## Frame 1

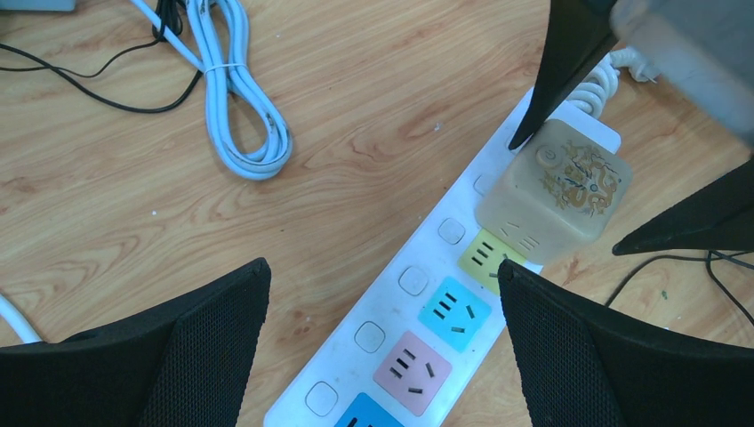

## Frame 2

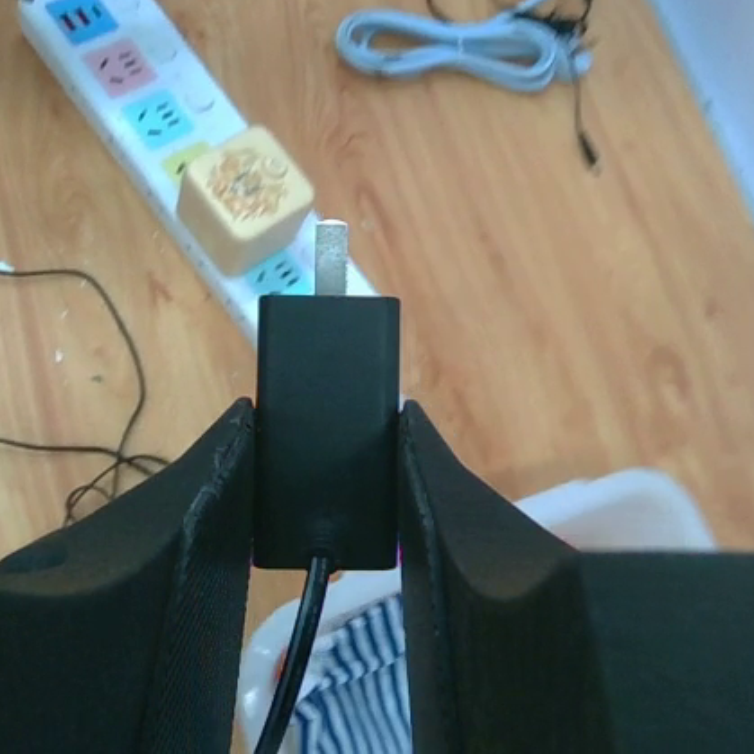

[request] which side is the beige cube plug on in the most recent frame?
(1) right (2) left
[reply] (2) left
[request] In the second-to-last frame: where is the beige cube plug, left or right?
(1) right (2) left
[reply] (1) right
